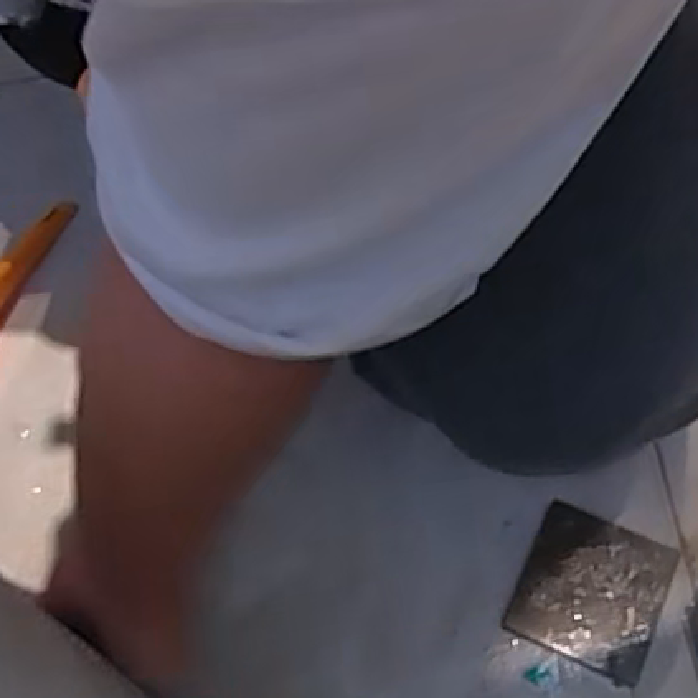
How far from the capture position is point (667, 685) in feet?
1.79

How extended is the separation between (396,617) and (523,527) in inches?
3.94

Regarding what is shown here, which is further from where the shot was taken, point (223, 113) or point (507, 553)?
point (507, 553)

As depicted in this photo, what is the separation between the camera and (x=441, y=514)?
611 millimetres

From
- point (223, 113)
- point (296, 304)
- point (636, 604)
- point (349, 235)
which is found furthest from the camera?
point (636, 604)

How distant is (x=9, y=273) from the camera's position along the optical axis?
2.342 ft

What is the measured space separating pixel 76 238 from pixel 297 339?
0.49 m

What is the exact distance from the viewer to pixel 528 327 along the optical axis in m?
0.32

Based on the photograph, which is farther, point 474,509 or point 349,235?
point 474,509

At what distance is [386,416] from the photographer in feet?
2.08

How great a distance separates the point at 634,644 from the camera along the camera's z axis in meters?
0.55

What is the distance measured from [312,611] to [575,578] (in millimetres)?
170

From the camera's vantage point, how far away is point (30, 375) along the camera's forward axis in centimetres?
69.5

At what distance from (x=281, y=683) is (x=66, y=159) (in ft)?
1.46

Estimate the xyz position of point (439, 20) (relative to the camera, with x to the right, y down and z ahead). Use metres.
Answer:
(0.017, -0.060, 0.168)

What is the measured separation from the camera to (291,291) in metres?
0.27

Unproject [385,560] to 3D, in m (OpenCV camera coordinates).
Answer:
(0.025, 0.139, 0.609)

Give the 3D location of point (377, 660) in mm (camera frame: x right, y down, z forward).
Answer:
(19, 197, 585)

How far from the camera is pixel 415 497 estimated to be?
61.8cm

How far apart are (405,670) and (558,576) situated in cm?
11.3

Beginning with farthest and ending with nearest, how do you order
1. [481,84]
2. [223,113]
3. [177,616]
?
[177,616] > [223,113] > [481,84]
